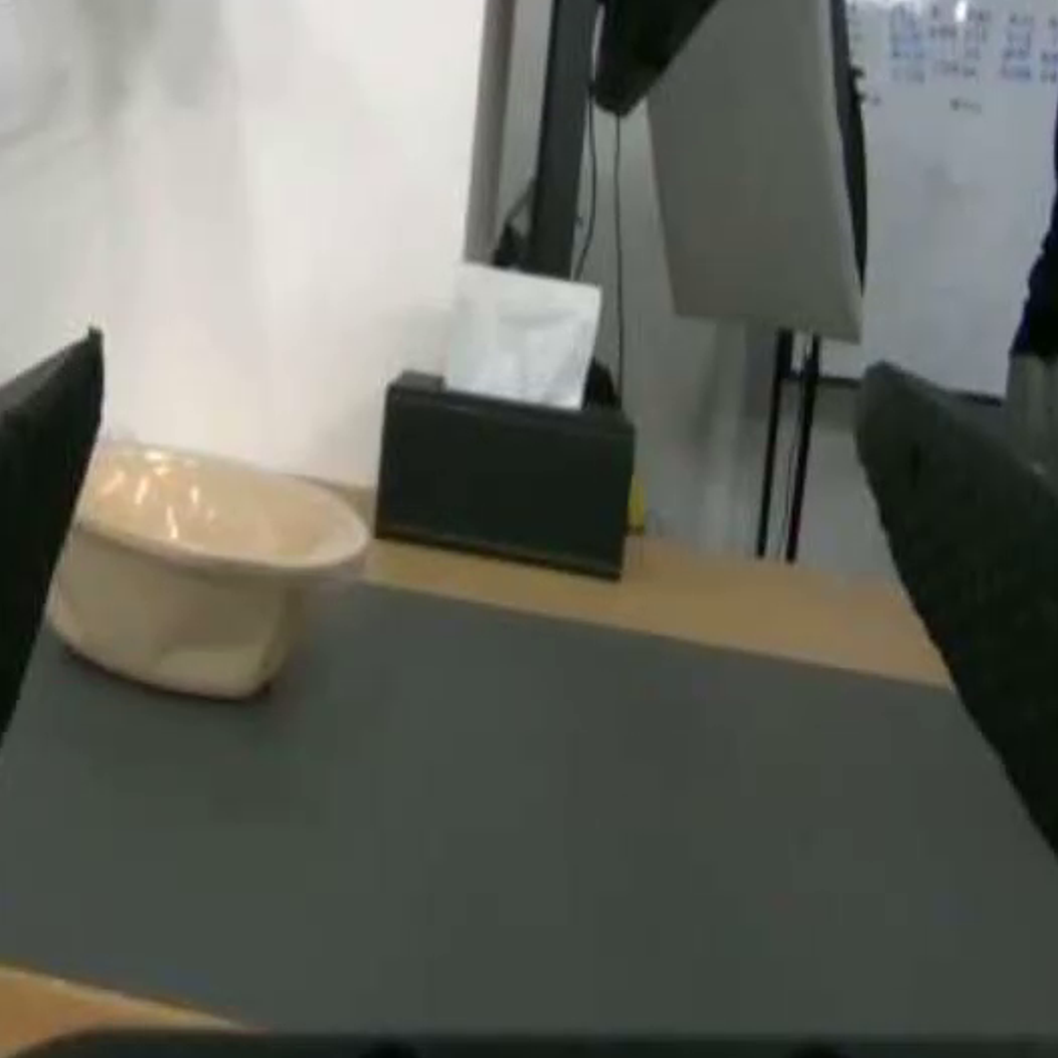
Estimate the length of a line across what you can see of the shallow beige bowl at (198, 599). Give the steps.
Real size ~ 12.7 cm
Opposite edges: (169, 688), (241, 468)
Size in the image = sqrt((241 - 169)**2 + (688 - 468)**2) = 231 px
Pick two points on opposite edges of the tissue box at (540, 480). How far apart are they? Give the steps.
Real size ~ 19.9 cm
Opposite edges: (381, 451), (628, 496)
Size in the image = sqrt((628 - 381)**2 + (496 - 451)**2) = 251 px
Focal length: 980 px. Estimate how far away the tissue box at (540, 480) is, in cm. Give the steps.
Distance = focal length * real size / size in the image = 980 * 19.9 / 251 = 77.7 cm
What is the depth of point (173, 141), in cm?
97.6
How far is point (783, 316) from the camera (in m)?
2.001
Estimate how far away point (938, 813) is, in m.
0.468
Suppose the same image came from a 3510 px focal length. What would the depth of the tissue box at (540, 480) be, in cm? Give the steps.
Distance = focal length * real size / size in the image = 3510 * 19.9 / 251 = 278.3 cm
